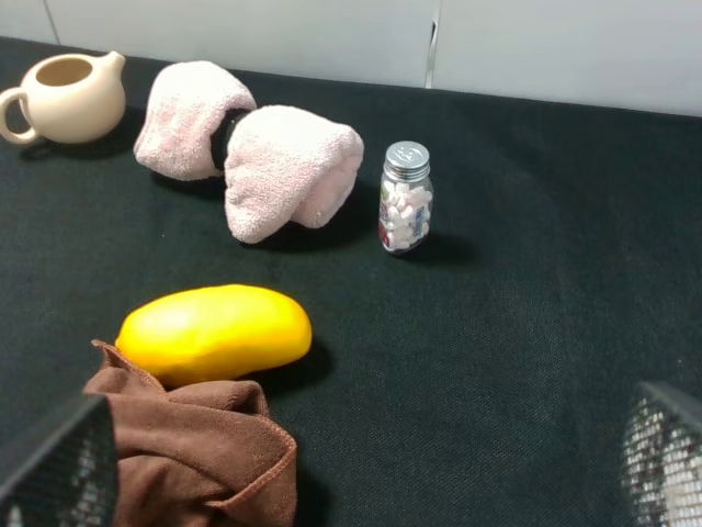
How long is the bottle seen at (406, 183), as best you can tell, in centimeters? Around 8.7 centimeters
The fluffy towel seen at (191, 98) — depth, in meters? Around 0.532 meters
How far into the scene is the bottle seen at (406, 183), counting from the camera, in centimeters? Around 47.5 centimeters
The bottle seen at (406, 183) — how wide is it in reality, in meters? Around 0.039 meters
